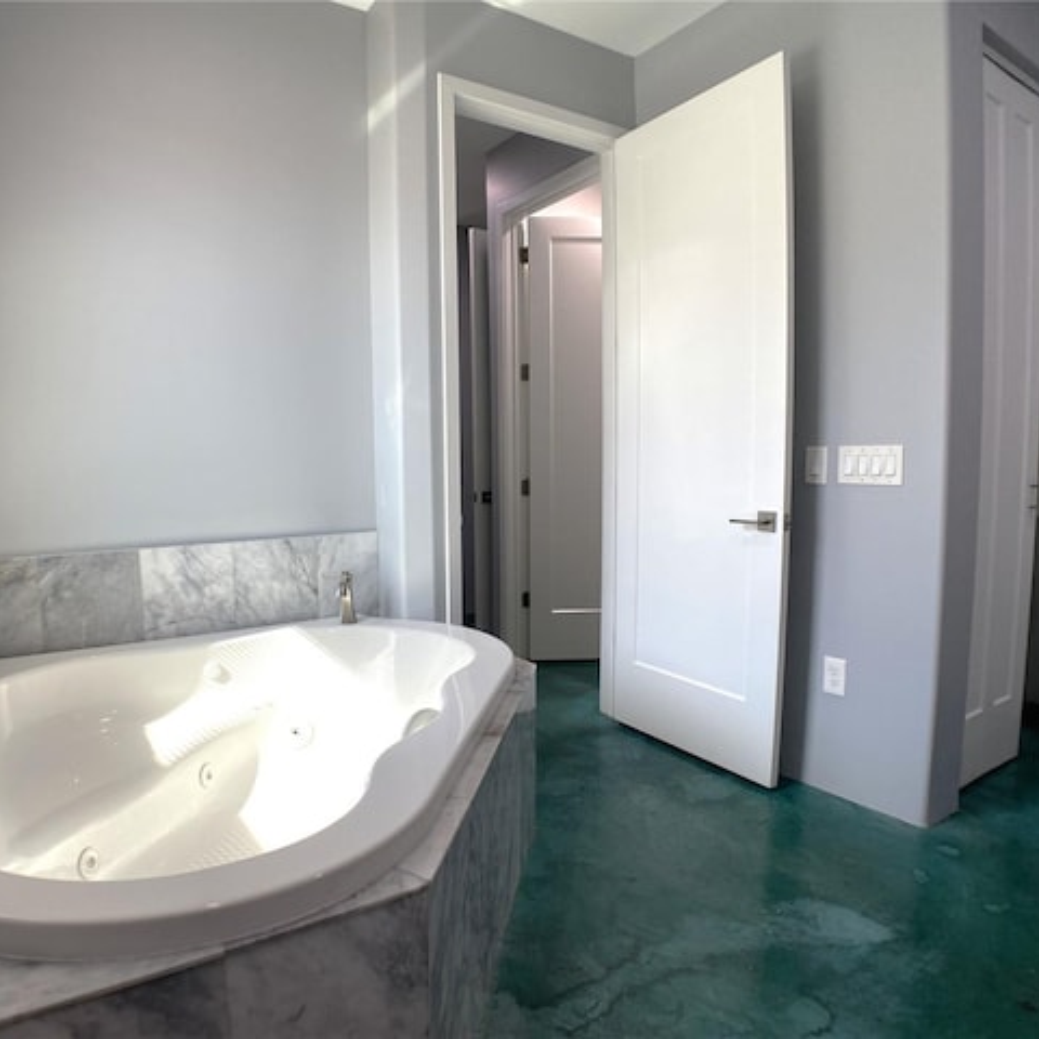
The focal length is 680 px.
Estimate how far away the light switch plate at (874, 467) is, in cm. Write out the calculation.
Endpoints: (837, 464), (903, 464)
True size ≈ 18.5 cm
Size in the image = 903 − 837 = 66 px
Distance from the camera = focal length × true size ÷ size in the image = 680 × 18.5 ÷ 66 = 190.6 cm
